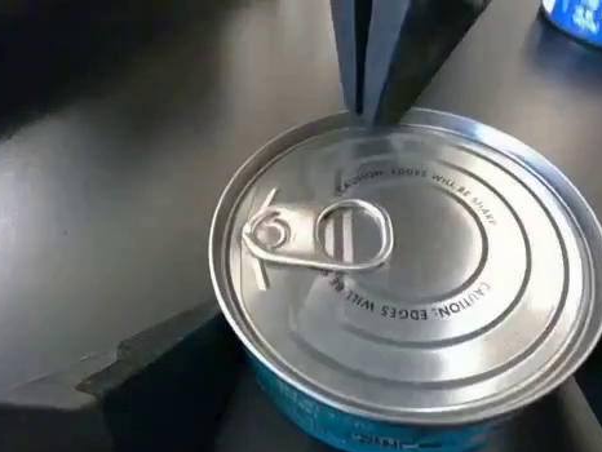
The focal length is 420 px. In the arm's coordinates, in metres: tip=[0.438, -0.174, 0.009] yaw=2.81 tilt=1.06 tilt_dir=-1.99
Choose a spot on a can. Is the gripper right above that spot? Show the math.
Can: pixel (412, 262)
Where the gripper would land: (401, 309)
Offset right in the picture ≈ -0.004 m
Offset up in the picture ≈ -0.007 m, after correcting for the viewing angle (in raw pixels, the point is above the landing spot)
Picture right, in the arm's axes = (cos(yaw), sin(yaw)) = (cos(2.81), sin(2.81)) = (-0.946, 0.326)
Picture up, in the arm's axes = (-sin(yaw), cos(yaw)) = (-0.326, -0.946)
Move = offset right × picture right + offset up × picture up = -0.004 × (-0.946, 0.326) + (-0.007) × (-0.326, -0.946) = (0.006, 0.005) m
Target = tip + move = (0.438, -0.174) + (0.006, 0.005) = (0.444, -0.169) m
Distance to move = √(0.006² + 0.005²) = 0.008 m
Lined up (within 0.02 m)? 0.008 < 0.02, so yes
